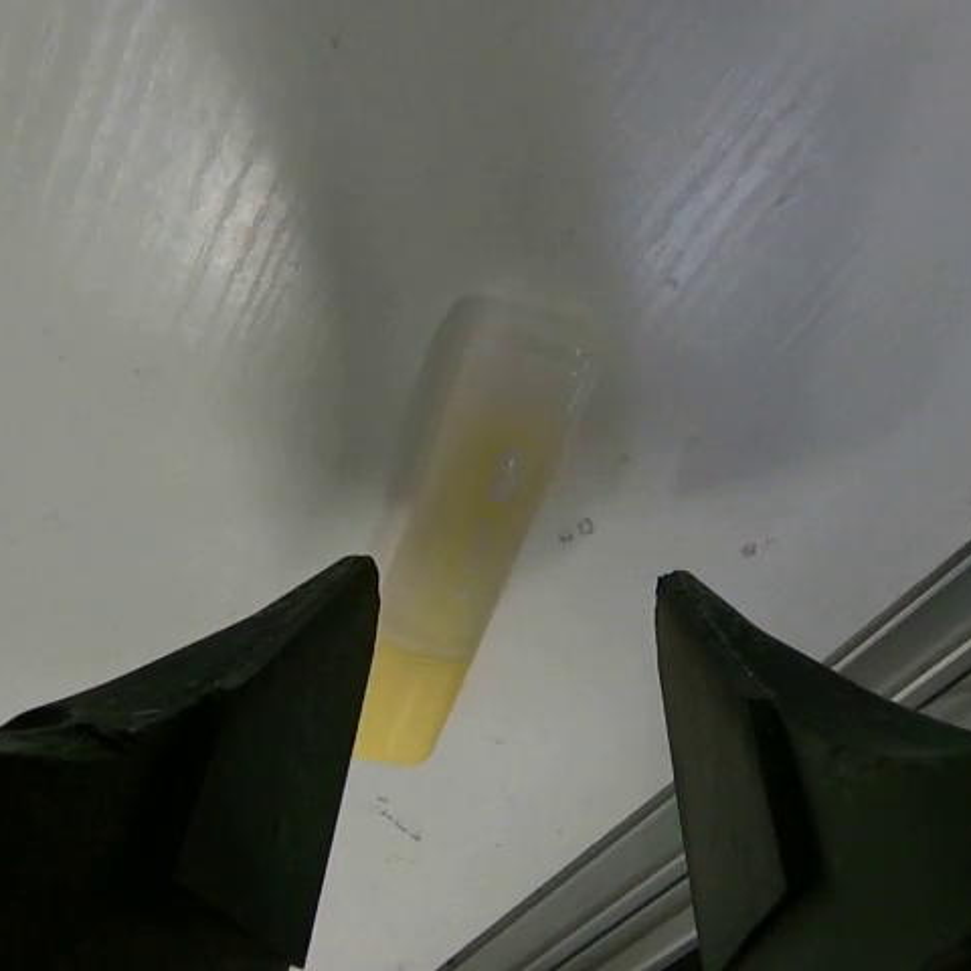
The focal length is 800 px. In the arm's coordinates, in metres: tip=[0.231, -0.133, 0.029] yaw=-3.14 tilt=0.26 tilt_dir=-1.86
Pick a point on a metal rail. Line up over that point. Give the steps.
Metal rail: pixel (949, 609)
Where the gripper would land: (509, 537)
Gap right in the picture ~ 0.111 m
Gap up in the picture ~ -0.040 m
Picture right, in the arm's axes = (cos(yaw), sin(yaw)) = (cos(-3.14), sin(-3.14)) = (-1.000, -0.002)
Picture up, in the arm's axes = (-sin(yaw), cos(yaw)) = (0.002, -1.000)
Move = gap right * picture right + gap up * picture up = 0.111 * (-1.000, -0.002) + (-0.040) * (0.002, -1.000) = (-0.111, 0.040) m
Goal = tip + move = (0.231, -0.133) + (-0.111, 0.040) = (0.120, -0.093) m
Length of the move = sqrt((-0.111)**2 + 0.040**2) = 0.118 m
Lined up before the move (within 0.02 m)? 0.118 >= 0.02, so no
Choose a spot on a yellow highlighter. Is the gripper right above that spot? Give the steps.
Yellow highlighter: pixel (466, 526)
Where the gripper would land: (509, 537)
Gap right in the picture ~ -0.009 m
Gap up in the picture ~ 0.004 m
Picture right, in the arm's axes = (cos(yaw), sin(yaw)) = (cos(-3.14), sin(-3.14)) = (-1.000, -0.002)
Picture up, in the arm's axes = (-sin(yaw), cos(yaw)) = (0.002, -1.000)
Move = gap right * picture right + gap up * picture up = -0.009 * (-1.000, -0.002) + 0.004 * (0.002, -1.000) = (0.009, -0.004) m
Goal = tip + move = (0.231, -0.133) + (0.009, -0.004) = (0.240, -0.137) m
Length of the move = sqrt(0.009**2 + (-0.004)**2) = 0.010 m
Lined up (within 0.02 m)? 0.010 < 0.02, so yes
